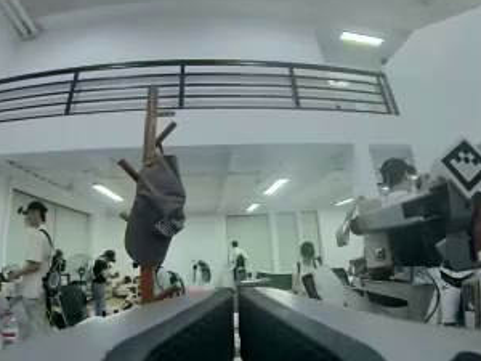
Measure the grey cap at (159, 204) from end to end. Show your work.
True size ~ 25.6 cm
Edge pixels: (145, 266), (171, 158)
Size in the image = sqrt((171 - 145)**2 + (266 - 158)**2) = 111 px
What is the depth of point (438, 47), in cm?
224.5
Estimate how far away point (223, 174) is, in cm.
362.3
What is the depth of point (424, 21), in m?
3.670
